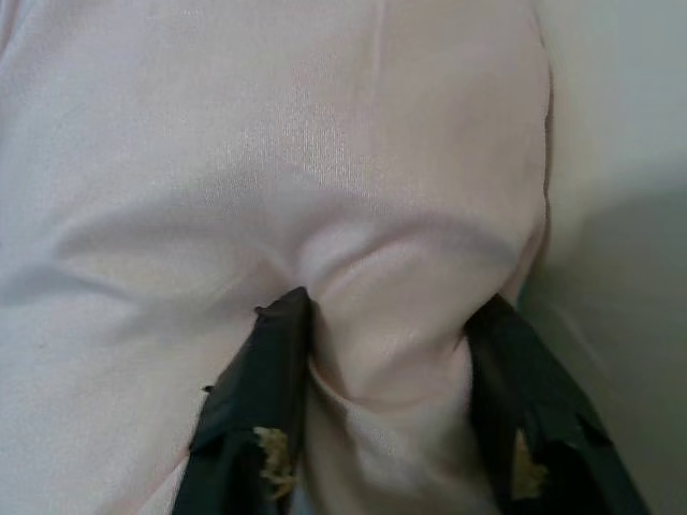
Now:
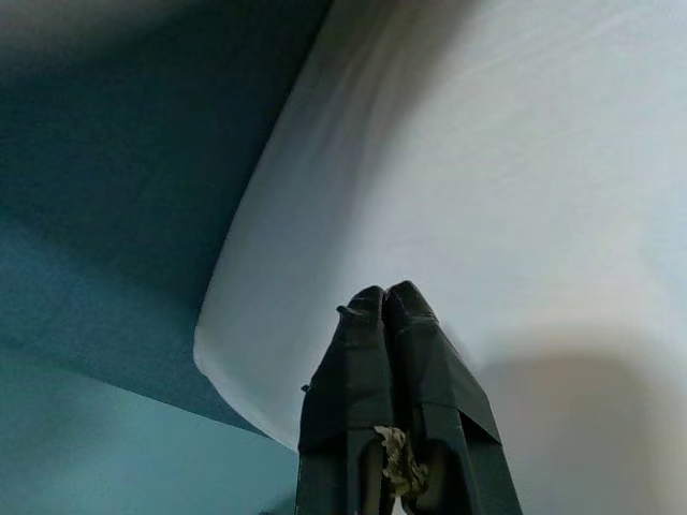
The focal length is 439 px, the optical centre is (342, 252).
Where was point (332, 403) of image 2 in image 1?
on the gripper
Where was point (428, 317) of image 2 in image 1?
on the gripper
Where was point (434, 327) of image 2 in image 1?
on the gripper
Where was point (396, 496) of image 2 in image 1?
on the gripper
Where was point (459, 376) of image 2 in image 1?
on the gripper
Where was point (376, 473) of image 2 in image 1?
on the gripper
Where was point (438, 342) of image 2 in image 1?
on the gripper
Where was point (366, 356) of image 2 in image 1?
on the gripper
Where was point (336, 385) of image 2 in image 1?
on the gripper
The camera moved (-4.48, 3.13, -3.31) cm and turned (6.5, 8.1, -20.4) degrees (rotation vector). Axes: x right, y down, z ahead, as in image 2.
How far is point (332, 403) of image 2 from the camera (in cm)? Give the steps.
In image 1: it moves with the camera, so can't triangulate
Estimated depth ~ 7.0 cm
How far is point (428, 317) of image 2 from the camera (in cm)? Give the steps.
In image 1: it moves with the camera, so can't triangulate
Estimated depth ~ 8.5 cm
